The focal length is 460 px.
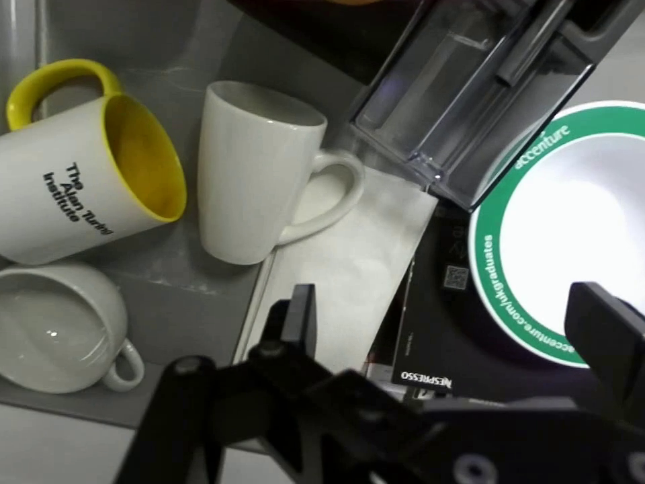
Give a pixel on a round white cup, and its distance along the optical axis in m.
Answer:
[49,326], 0.358 m

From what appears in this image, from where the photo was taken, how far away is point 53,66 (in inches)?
11.82

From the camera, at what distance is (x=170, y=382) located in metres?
0.102

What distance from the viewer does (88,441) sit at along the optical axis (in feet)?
0.647

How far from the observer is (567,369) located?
329 mm

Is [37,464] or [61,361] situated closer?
[37,464]

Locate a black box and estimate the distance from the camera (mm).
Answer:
(424, 343), 331 mm

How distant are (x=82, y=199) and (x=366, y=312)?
0.199 metres

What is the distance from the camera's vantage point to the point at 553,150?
0.268 meters

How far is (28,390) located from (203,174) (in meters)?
0.210

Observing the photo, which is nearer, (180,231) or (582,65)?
(582,65)

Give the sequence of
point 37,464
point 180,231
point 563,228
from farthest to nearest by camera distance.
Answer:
point 180,231 → point 563,228 → point 37,464

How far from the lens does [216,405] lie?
104 mm

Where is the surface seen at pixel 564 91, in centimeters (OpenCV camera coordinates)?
(12.6, -7.9, 23.2)

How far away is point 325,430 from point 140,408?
29.9cm

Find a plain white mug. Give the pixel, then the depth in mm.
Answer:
(258,178), 265 mm

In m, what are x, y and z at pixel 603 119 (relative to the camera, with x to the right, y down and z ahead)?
(0.167, -0.073, 0.264)

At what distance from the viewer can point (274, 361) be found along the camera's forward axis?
0.109 meters

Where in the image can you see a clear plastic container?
(461,101)

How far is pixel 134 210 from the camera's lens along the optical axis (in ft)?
0.874

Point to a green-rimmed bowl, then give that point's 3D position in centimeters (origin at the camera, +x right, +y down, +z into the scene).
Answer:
[609, 228], at (18.6, -0.9, 28.8)

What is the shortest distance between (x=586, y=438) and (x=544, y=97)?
8.12 inches
